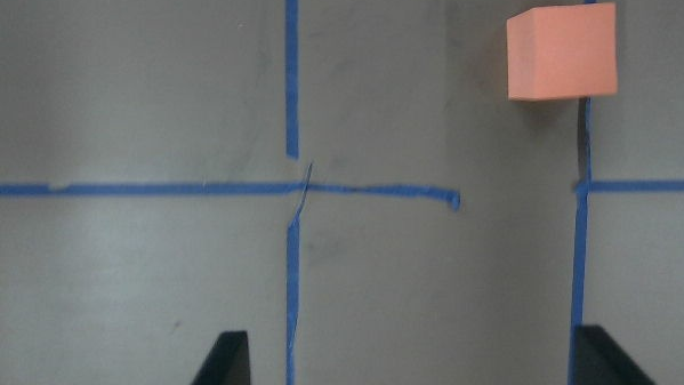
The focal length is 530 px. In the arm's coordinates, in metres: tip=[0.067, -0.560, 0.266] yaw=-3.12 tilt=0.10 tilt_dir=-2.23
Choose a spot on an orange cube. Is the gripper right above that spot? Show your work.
Orange cube: pixel (562, 47)
Where the gripper would land: (365, 211)
Gap right in the picture ≈ 0.135 m
Gap up in the picture ≈ 0.119 m
Picture right, in the arm's axes = (cos(yaw), sin(yaw)) = (cos(-3.12), sin(-3.12)) = (-1.000, -0.022)
Picture up, in the arm's axes = (-sin(yaw), cos(yaw)) = (0.022, -1.000)
Move = gap right × picture right + gap up × picture up = 0.135 × (-1.000, -0.022) + 0.119 × (0.022, -1.000) = (-0.132, -0.122) m
Target = tip + move = (0.067, -0.560) + (-0.132, -0.122) = (-0.065, -0.682) m
Length of the move = √((-0.132)² + (-0.122)²) = 0.180 m
Lined up (within 0.02 m)? 0.180 ≥ 0.02, so no
